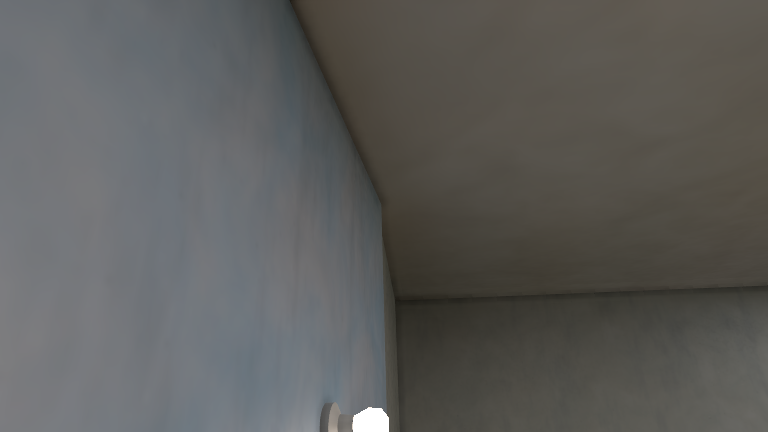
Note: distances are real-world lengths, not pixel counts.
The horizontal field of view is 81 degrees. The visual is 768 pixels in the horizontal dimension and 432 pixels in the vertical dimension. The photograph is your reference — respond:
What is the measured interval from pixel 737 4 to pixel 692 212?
52.71 inches

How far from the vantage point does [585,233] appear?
7.546ft

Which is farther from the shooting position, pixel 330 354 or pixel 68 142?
pixel 330 354

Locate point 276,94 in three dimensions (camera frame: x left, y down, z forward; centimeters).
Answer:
(19.8, -22.4, 83.1)

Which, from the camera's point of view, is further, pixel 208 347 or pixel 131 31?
pixel 208 347

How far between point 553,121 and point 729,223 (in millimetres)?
1482

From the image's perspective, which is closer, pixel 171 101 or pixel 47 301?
pixel 47 301

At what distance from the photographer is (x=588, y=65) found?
45.86 inches

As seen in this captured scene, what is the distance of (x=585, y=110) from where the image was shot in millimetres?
1342

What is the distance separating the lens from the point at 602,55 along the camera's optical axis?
113.3cm

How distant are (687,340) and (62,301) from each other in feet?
13.02

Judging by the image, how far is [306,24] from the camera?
101.8 centimetres

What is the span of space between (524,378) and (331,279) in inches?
106.75

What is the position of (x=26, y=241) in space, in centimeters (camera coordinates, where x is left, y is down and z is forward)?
(25.5, 1.8, 32.2)

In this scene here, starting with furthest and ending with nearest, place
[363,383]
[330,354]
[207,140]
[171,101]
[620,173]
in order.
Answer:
1. [620,173]
2. [363,383]
3. [330,354]
4. [207,140]
5. [171,101]

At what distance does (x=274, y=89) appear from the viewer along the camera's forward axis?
0.82 meters

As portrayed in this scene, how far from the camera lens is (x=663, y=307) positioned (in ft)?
11.25

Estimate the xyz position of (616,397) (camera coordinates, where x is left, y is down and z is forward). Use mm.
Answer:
(-1652, 1289, 3206)

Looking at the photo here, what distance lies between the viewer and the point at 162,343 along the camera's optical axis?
45.5 cm

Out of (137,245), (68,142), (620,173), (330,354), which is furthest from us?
(620,173)

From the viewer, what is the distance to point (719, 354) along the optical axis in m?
3.27

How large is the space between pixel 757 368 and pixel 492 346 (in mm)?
1859

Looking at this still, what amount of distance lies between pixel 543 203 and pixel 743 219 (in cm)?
107.6
